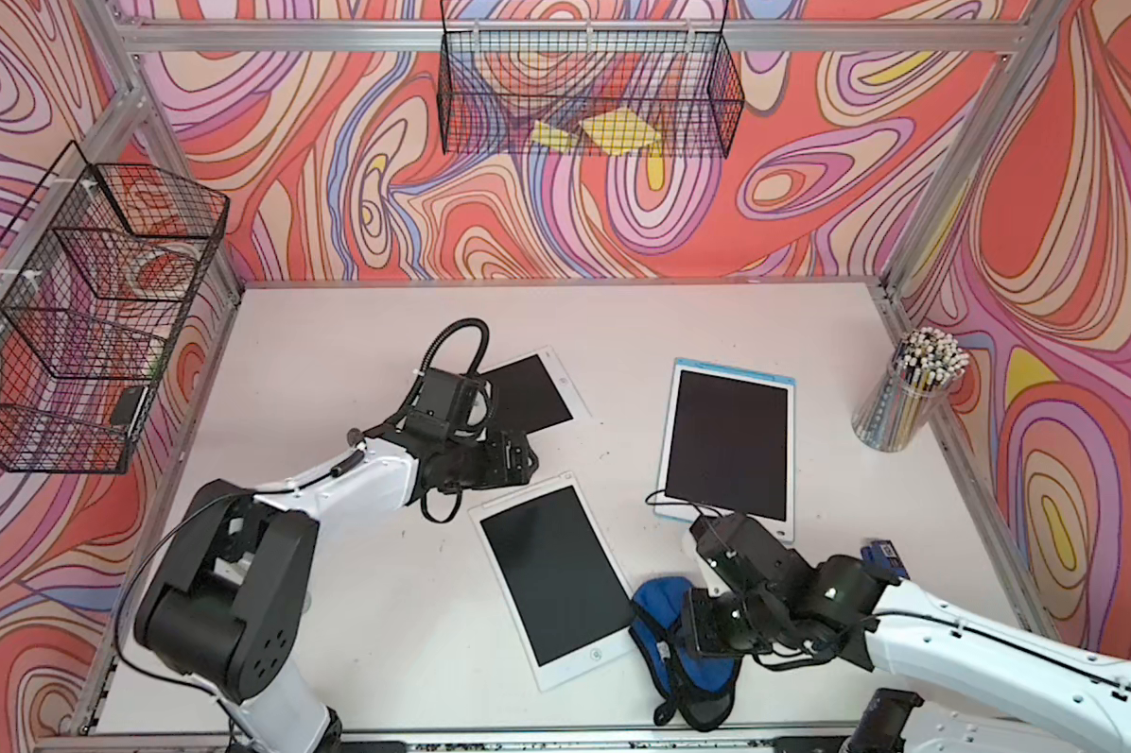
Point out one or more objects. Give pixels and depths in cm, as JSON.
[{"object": "yellow sticky notes", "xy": [615, 129], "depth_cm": 92.7}]
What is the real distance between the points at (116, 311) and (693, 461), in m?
0.828
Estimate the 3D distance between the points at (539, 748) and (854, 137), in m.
0.953
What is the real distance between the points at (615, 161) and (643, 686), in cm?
74.7
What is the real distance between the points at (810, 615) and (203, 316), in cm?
103.1
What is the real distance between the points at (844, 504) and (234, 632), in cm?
81.2
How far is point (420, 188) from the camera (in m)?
1.125
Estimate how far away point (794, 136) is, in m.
1.058
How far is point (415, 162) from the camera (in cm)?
108.9
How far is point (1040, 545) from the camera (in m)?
0.927
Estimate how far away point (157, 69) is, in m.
0.951
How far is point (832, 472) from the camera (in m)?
0.997
